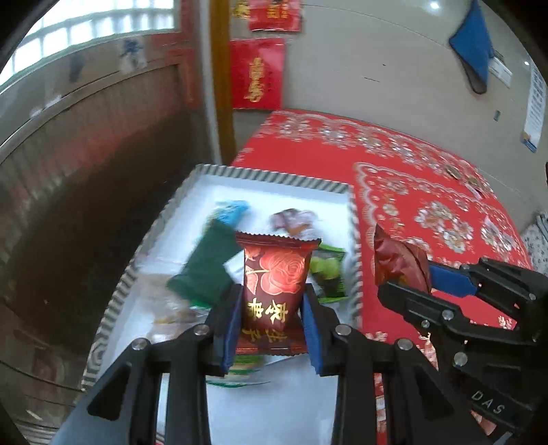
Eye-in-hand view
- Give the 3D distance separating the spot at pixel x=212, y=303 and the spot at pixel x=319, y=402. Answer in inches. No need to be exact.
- about 5 inches
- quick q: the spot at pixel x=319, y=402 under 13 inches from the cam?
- yep
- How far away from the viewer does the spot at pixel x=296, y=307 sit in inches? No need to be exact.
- about 4 inches
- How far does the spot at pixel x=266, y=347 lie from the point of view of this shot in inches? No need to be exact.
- about 4 inches
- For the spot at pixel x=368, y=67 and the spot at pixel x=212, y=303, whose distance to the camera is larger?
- the spot at pixel x=368, y=67
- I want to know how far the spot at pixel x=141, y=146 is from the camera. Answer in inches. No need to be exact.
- about 14 inches
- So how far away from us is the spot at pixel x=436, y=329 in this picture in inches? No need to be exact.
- about 3 inches
